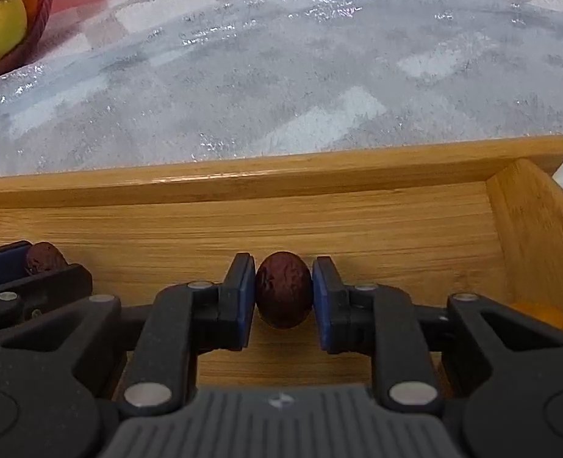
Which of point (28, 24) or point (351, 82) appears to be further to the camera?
point (28, 24)

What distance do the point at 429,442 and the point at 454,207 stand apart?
153 mm

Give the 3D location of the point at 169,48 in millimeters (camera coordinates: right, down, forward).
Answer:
(-89, -140, 331)

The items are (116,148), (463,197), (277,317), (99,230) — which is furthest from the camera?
(116,148)

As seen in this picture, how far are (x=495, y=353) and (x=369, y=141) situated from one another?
18.0 cm

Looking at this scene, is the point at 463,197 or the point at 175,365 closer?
the point at 175,365

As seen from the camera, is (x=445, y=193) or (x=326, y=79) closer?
(x=445, y=193)

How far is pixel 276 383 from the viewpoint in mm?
160

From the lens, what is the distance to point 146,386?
0.201ft

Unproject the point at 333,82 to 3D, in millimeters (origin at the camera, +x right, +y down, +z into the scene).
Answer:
(33, -91, 272)

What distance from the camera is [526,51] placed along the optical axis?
10.54 inches

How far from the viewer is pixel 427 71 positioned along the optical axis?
265 mm

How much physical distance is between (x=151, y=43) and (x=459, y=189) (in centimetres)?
27.4

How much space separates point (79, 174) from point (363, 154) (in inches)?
5.53

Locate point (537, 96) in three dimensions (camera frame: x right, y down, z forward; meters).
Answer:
(0.157, -0.075, 0.238)

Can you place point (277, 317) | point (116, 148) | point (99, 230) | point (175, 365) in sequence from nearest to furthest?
point (175, 365), point (277, 317), point (99, 230), point (116, 148)

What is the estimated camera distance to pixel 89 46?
0.375 meters

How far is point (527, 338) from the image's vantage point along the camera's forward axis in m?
0.075

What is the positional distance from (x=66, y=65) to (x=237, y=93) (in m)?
0.163

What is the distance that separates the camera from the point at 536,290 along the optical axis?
0.153 m

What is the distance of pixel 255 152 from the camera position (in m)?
0.244

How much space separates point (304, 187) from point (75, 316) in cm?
13.4

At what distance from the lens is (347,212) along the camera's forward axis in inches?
7.72
